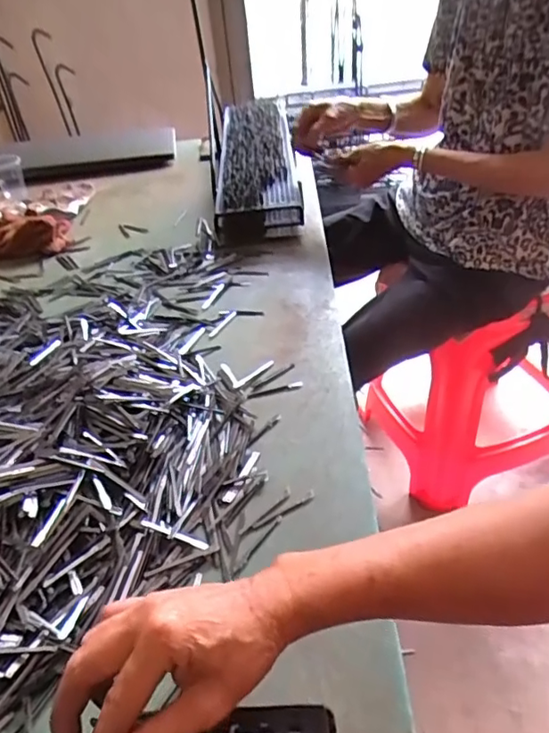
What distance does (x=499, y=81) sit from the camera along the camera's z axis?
0.846 m

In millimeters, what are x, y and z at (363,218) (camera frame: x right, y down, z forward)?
(188, -313, 1197)

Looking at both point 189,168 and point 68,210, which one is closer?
point 68,210

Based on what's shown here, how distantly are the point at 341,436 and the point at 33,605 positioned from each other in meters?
0.329

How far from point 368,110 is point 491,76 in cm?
23.7

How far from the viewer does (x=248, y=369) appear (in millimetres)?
709

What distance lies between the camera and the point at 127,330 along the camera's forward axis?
0.779m

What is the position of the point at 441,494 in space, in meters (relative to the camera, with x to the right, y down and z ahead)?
(0.377, 0.289, 1.273)

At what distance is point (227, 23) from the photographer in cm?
210.7

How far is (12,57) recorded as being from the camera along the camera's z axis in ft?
5.798

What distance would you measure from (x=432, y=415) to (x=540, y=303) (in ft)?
1.007

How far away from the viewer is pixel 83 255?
3.354 feet

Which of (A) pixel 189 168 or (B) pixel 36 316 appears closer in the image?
(B) pixel 36 316

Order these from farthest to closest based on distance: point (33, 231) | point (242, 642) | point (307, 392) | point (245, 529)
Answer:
1. point (33, 231)
2. point (307, 392)
3. point (245, 529)
4. point (242, 642)

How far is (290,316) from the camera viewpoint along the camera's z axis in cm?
79.9

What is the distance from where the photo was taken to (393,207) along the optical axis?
115.1cm

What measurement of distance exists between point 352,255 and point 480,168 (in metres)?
0.388

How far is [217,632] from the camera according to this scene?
0.299 metres

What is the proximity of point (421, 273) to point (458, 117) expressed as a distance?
0.271m

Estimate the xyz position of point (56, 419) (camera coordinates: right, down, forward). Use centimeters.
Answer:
(-22.9, 5.6, 59.2)

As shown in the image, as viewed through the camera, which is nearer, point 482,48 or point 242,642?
point 242,642

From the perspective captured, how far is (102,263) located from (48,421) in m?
0.461

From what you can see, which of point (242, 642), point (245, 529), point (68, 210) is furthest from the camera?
point (68, 210)
